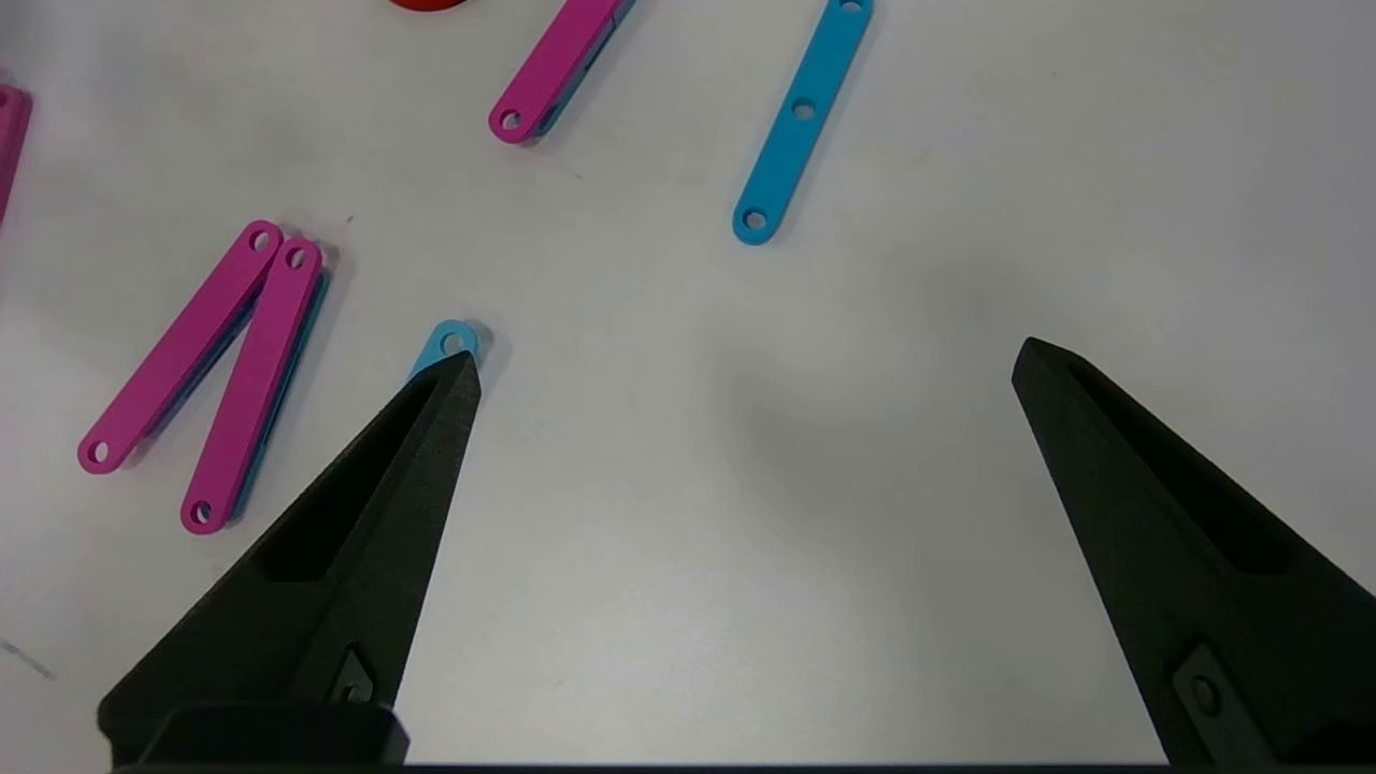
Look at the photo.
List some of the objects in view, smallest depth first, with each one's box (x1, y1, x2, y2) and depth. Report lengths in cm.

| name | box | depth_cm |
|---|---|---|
| blue plastic strip | [733, 0, 875, 245] | 27.9 |
| blue plastic strip | [406, 320, 481, 382] | 28.1 |
| magenta plastic strip | [181, 238, 322, 534] | 28.7 |
| magenta plastic strip | [489, 0, 629, 144] | 29.1 |
| magenta plastic strip | [78, 220, 284, 474] | 29.6 |

